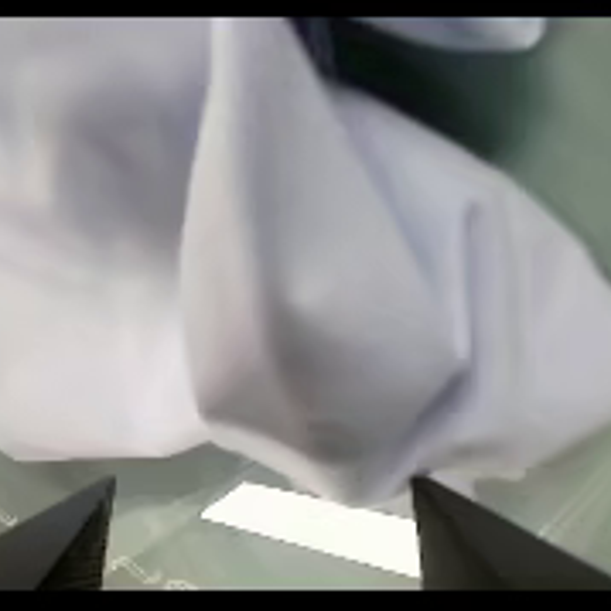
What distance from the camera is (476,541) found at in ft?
0.510

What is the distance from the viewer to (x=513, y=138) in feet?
0.607

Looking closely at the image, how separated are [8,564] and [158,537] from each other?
0.193 m

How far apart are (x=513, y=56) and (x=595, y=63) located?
0.060 ft

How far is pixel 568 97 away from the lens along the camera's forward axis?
17.6cm

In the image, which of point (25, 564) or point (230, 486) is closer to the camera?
point (25, 564)

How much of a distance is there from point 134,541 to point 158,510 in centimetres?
2.7

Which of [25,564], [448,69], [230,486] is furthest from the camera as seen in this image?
[230,486]

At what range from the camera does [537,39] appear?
0.175 m

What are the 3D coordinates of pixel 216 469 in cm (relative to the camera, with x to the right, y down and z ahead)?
(-3.3, 6.0, 28.4)

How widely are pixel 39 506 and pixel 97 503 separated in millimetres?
236

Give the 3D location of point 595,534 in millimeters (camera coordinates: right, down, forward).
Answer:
(71, 56, 195)

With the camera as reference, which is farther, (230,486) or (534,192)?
(230,486)

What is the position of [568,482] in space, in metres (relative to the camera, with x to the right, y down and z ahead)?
(0.066, 0.045, 0.199)

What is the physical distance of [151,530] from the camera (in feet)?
1.058

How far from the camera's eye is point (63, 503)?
0.554 ft

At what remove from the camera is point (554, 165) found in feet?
0.595

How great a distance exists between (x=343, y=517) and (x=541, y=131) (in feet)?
0.434

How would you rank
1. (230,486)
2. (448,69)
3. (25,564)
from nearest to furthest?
(25,564) < (448,69) < (230,486)

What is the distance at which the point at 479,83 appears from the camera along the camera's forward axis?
7.35 inches

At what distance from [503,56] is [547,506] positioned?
0.112 m

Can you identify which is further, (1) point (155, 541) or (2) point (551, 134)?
(1) point (155, 541)

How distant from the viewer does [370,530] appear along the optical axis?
243 millimetres
